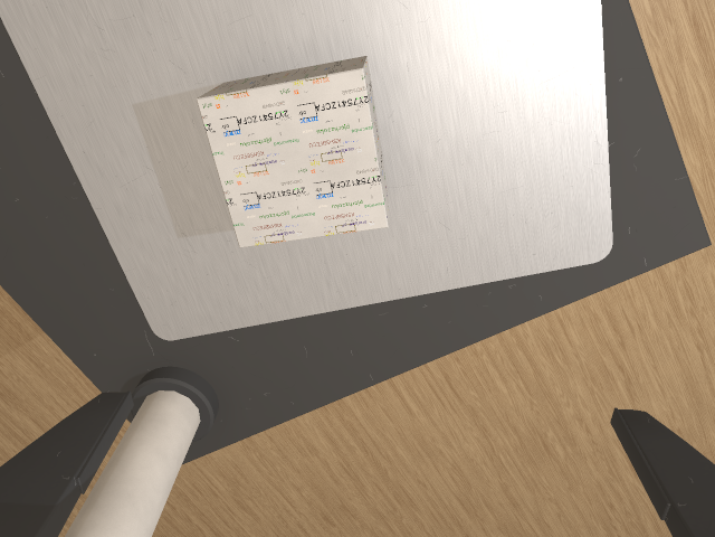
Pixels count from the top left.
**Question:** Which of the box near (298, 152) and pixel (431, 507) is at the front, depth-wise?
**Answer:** The box near (298, 152).

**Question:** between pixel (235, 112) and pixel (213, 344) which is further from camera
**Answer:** Pixel (213, 344).

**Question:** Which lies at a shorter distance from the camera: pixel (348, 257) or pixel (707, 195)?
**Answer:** Pixel (348, 257).

